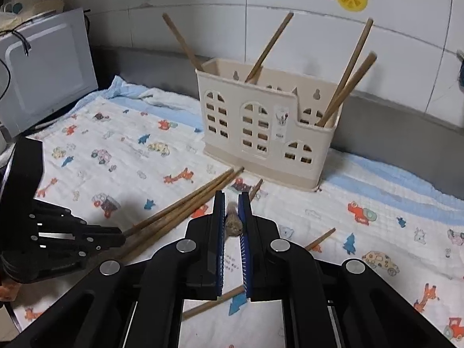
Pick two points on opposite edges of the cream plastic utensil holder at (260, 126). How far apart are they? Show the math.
Physical span ≈ 15.0 cm
Opposite edges: (247, 170), (274, 70)
Span in pixels = √((274 − 247)² + (170 − 70)²) = 104 px
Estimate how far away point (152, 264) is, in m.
0.07
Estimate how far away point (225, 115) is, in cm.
33.4
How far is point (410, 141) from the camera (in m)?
0.31
